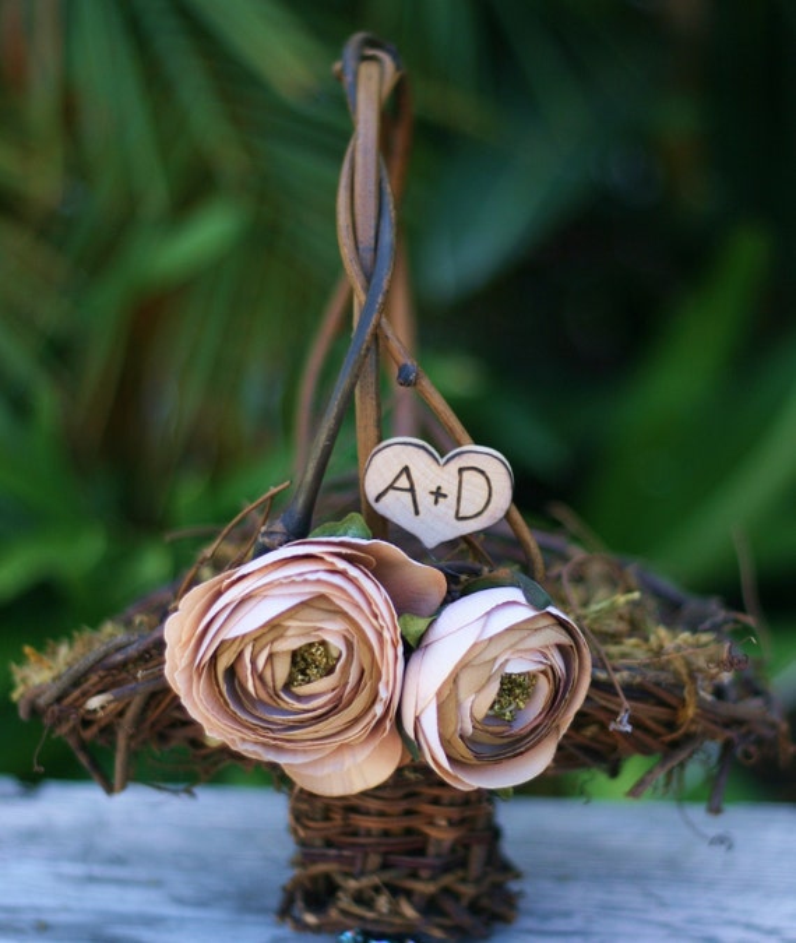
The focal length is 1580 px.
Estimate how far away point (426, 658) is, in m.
0.319
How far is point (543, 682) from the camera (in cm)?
32.4
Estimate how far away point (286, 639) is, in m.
0.316
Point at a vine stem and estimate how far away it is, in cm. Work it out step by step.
Position in the image: (372, 285)
Edges: (300, 537), (388, 46)
Span in pixels = √((388 − 300)² + (537 − 46)²) = 499 px
True span ≈ 11.1 cm
Depth = focal length × true span / span in pixels = 1580 × 11.1 / 499 = 35.1 cm
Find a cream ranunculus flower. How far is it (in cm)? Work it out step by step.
Position in the image: (305, 658)
Edges: (207, 731), (428, 566)
Span in pixels = √((428 − 207)² + (731 − 566)²) = 276 px
True span ≈ 5.5 cm
Depth = focal length × true span / span in pixels = 1580 × 5.5 / 276 = 31.5 cm
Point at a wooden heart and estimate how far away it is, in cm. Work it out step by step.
Position in the image: (437, 488)
Edges: (365, 479), (510, 496)
Span in pixels = √((510 − 365)² + (496 − 479)²) = 146 px
True span ≈ 3.1 cm
Depth = focal length × true span / span in pixels = 1580 × 3.1 / 146 = 33.5 cm
